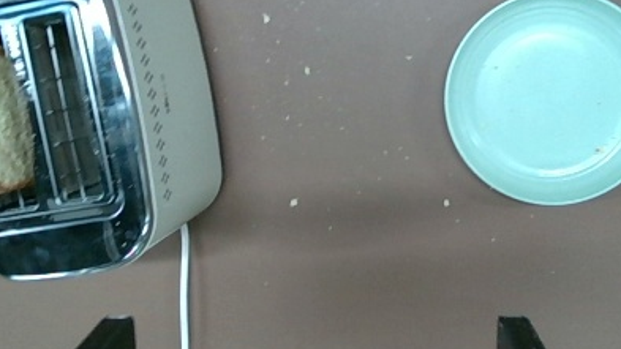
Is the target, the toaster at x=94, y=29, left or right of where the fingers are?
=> left
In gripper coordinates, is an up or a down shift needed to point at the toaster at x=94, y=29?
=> up
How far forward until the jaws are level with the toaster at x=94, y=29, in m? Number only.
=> 0.276
